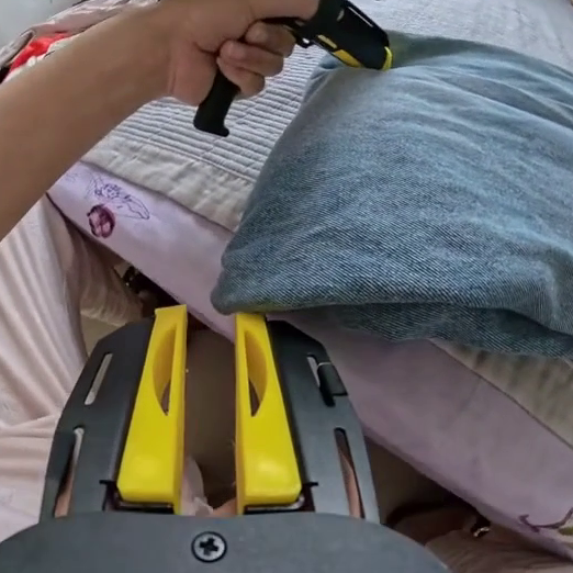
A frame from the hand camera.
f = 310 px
1. Estimate depth: point 420,378.
156 mm or so.
2. How far back from the lens is point 382,141?
Point 382,141 sits about 142 mm away.
3. Depth estimate for point 56,510, please.
Somewhere near 42 mm.
4. Tell me how far it is between point 346,134 and point 373,391.
Looks like 135 mm.
5. i need the depth for point 240,545
It's 41 mm away.
6. Tell me how far into the scene point 373,391 sits, measured from the camera.
It's roughly 164 mm from the lens.
7. Need the closer of point 346,134 and point 188,549 to the camera.
Point 188,549 is nearer.
